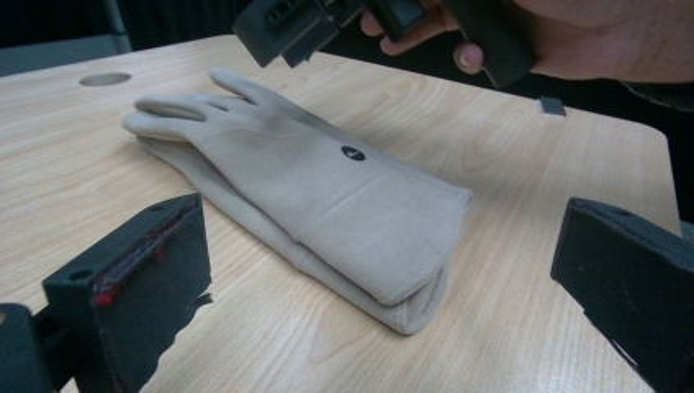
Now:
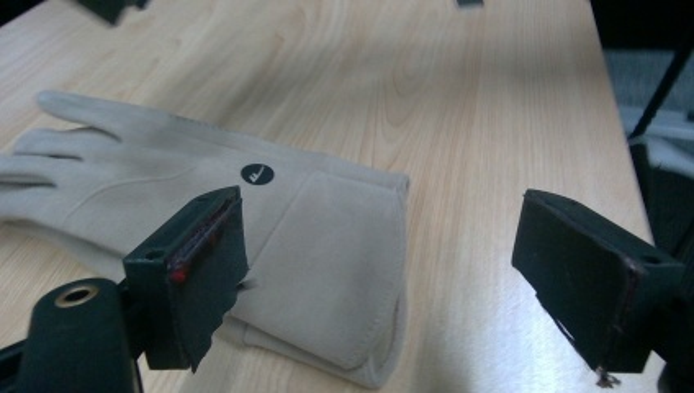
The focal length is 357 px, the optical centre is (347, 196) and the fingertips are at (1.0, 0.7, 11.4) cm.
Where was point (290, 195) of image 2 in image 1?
[374, 174]
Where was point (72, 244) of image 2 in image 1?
[193, 166]
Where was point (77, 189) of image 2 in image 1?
[219, 123]
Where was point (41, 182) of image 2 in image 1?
[196, 117]
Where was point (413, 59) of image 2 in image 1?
[493, 135]
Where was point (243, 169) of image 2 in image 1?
[343, 146]
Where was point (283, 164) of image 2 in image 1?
[374, 156]
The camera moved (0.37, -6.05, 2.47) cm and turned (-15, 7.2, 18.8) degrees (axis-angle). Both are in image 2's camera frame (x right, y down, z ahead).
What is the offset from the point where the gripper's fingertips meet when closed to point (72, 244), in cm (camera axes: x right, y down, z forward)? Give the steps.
In image 1: (193, 166)
Lens distortion: small
With the camera's turn undone = (193, 166) rotated by (15, -7.2, -18.8) degrees = (112, 130)
Shift in y = 130 - 244 = -114 px
Pixels from centre = 130 - 196 = -66 px
Depth = (focal length * move down - pixels from centre * move ahead) / shift = (357 * (-6.05) - (-66) * 2.47) / (-114) = (-2159.85 - (-163.02)) / (-114) = -1996.83 / (-114) = 17.5 cm
Right of the camera = (x - centre x) * depth / focal length = (72 - 347) * 17.5 / 357 = -13.5 cm
Down from the camera = (y - centre y) * depth / focal length = (244 - 196) * 17.5 / 357 = 2.4 cm
From the fingertips = (right, down, depth) - fingertips = (-13.5, 2.4, 17.5) - (1.0, 0.7, 11.4) = (-14.5, 1.7, 6.1) cm
Would the fingertips close on that exact spot? no
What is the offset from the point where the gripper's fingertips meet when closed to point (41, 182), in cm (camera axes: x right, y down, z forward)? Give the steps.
In image 1: (196, 117)
Lens distortion: small
With the camera's turn undone = (196, 117) rotated by (15, -7.2, -18.8) degrees = (88, 75)
Shift in y = 75 - 182 = -107 px
Pixels from centre = 75 - 196 = -121 px
Depth = (focal length * move down - pixels from centre * move ahead) / shift = (357 * (-6.05) - (-121) * 2.47) / (-107) = (-2159.85 - (-298.87)) / (-107) = -1860.98 / (-107) = 17.4 cm
Right of the camera: about -15.1 cm
Down from the camera: about -0.7 cm
From the fingertips = (right, down, depth) - fingertips = (-15.1, -0.7, 17.4) - (1.0, 0.7, 11.4) = (-16.1, -1.4, 6.0) cm
Would the fingertips close on that exact spot? no
